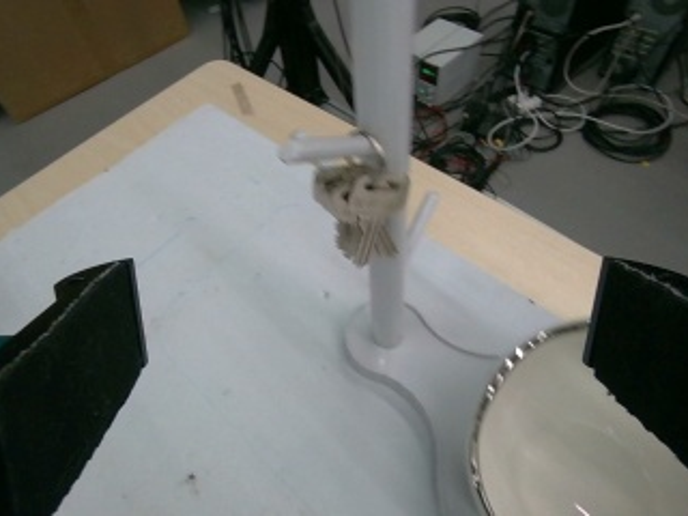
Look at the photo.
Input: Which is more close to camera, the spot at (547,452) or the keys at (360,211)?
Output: The keys.
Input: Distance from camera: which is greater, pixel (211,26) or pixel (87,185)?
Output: Pixel (211,26).
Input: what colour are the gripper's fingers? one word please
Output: black
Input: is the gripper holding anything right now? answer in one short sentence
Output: no, the gripper is open and isn't holding anything.
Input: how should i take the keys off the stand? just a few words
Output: grip them and slide the ring off the peg
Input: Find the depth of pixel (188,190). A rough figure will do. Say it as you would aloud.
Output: Forty-four centimetres.
